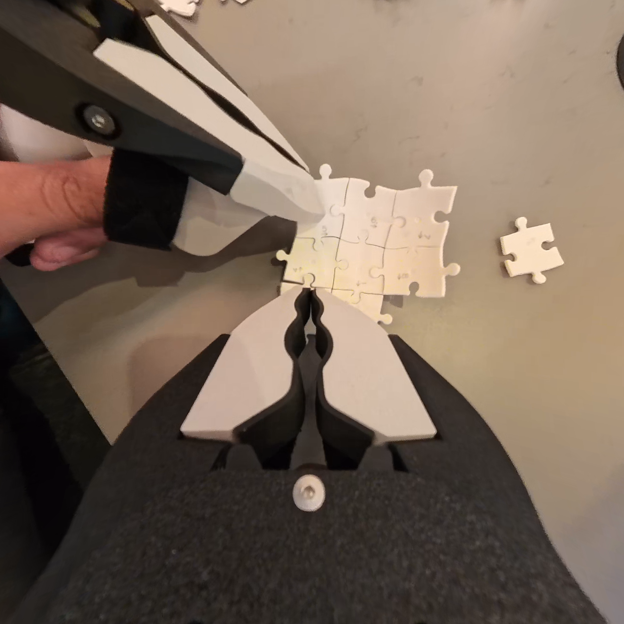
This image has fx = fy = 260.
Measured from the camera, the puzzle panel located at [368, 236] is 139 mm away.
The range from the camera to point [2, 238] is 86 mm.
The picture puts point [63, 437] at a depth of 164 mm.
Between point [22, 203] and point [612, 578], the one that comes first in depth is point [22, 203].
